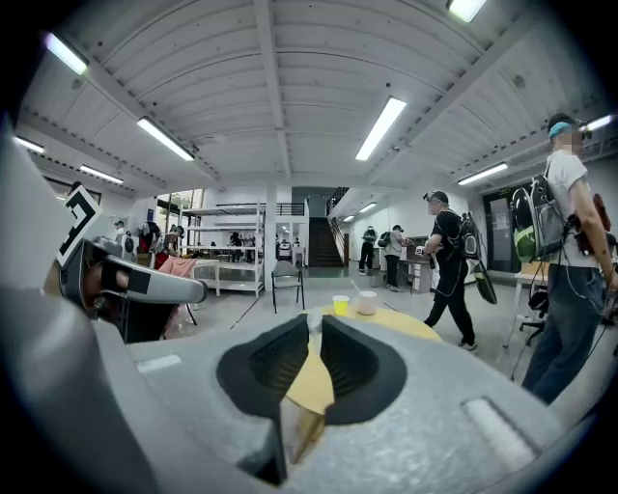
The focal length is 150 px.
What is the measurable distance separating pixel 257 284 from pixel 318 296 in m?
1.371

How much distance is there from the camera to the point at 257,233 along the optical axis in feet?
9.747

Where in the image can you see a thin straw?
(352, 283)

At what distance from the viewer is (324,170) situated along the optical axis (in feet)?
11.649

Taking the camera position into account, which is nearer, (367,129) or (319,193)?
(367,129)

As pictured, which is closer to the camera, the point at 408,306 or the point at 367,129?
the point at 367,129

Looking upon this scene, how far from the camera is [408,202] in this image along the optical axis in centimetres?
379.2

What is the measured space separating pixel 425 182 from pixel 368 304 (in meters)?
4.138

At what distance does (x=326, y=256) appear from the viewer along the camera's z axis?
17.388ft

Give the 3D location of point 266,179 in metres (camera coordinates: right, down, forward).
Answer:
(-1.196, -1.705, 3.585)

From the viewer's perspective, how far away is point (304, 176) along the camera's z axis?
143.96 inches

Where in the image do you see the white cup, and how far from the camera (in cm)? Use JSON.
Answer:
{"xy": [367, 301], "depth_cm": 63.5}

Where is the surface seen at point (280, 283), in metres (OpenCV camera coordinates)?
(-0.542, 0.679, 2.488)

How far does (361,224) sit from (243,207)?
4498 mm

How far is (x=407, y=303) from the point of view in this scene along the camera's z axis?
8.132ft

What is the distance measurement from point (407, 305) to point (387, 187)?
3.214 m

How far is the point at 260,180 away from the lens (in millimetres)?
3578

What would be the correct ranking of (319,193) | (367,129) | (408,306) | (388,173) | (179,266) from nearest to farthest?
(179,266) < (367,129) < (408,306) < (388,173) < (319,193)

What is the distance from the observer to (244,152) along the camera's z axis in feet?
8.784
